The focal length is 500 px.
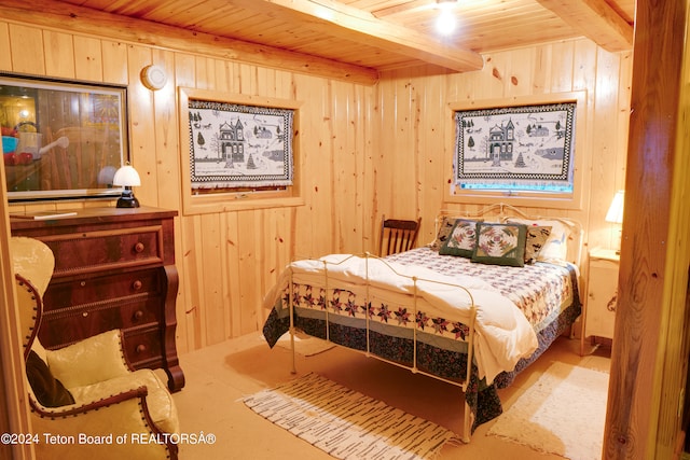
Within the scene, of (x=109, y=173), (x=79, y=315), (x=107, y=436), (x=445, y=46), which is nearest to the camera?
(x=107, y=436)

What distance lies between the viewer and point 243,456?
243cm

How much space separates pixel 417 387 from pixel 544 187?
2.06 meters

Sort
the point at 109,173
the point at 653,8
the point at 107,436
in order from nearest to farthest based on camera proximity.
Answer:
1. the point at 653,8
2. the point at 107,436
3. the point at 109,173

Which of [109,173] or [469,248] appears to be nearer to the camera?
[109,173]

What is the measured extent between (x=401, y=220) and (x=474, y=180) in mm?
848

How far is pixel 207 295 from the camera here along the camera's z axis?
12.7 ft

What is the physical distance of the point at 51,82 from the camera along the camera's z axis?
2.97 meters

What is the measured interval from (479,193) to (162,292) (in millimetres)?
2835

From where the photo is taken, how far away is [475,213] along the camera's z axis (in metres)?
4.46

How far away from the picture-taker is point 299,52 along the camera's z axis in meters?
4.30

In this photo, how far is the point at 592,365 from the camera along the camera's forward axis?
3.52 metres

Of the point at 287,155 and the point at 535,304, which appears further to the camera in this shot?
the point at 287,155

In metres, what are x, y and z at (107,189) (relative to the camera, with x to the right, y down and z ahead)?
(-1.54, -0.27, 3.23)

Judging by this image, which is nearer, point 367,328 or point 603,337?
point 367,328

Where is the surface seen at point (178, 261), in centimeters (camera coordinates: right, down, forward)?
(-123, 23, 367)

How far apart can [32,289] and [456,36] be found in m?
3.37

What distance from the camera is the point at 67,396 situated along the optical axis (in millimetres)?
1771

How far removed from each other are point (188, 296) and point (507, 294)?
229cm

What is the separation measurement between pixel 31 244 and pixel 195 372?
1876 millimetres

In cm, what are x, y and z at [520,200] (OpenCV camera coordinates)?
(149, -25, 422)

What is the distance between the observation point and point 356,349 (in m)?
2.97

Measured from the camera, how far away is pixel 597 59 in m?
3.73
